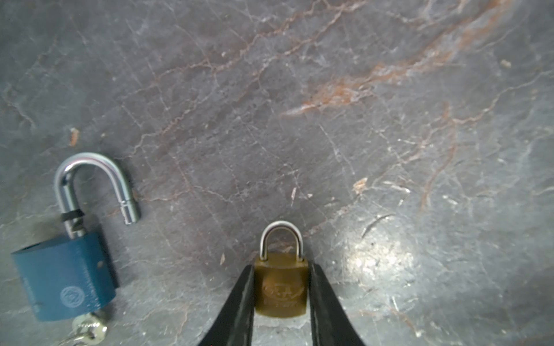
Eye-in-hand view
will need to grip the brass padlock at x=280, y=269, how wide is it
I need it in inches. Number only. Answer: 0.9
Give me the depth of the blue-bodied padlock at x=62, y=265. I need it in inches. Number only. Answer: 3.6
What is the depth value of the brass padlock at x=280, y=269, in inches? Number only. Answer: 3.3
